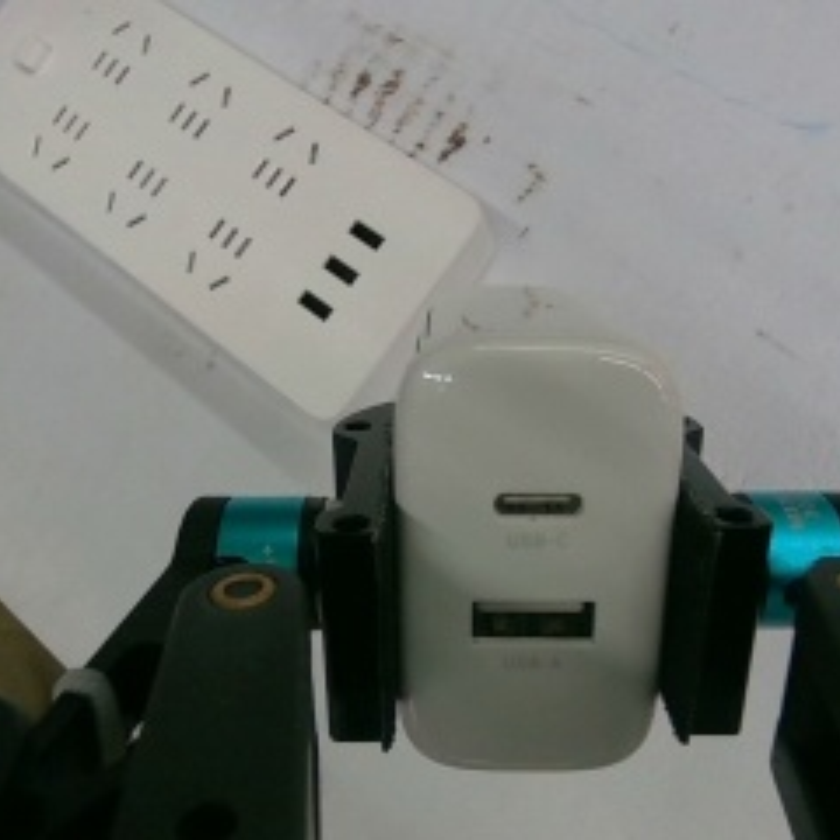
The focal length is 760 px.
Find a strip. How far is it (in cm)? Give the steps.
Position in the image: (215, 194)
Edge pixels: (134, 276), (287, 81)
Span in pixels = √((287 - 134)² + (276 - 81)²) = 248 px
Actual span ≈ 8.5 cm
Depth = focal length · actual span / span in pixels = 760 · 8.5 / 248 = 26.0 cm
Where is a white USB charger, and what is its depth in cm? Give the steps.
Position in the image: (537, 551)
Edge pixels: (400, 530), (670, 530)
Span in pixels = 670 - 400 = 270 px
Actual span ≈ 3.0 cm
Depth = focal length · actual span / span in pixels = 760 · 3.0 / 270 = 8.4 cm
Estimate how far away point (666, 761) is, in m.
0.227
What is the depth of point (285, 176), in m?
0.255
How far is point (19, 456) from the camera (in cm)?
29.4
